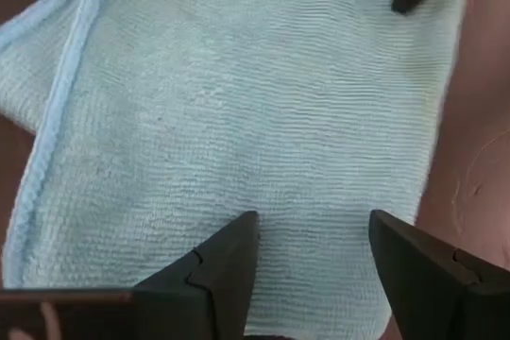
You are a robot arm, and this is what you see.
Question: Figure out the distance from the fingertips to the teal towel at (247, 123). Use cm. Number only.
Answer: 5.1

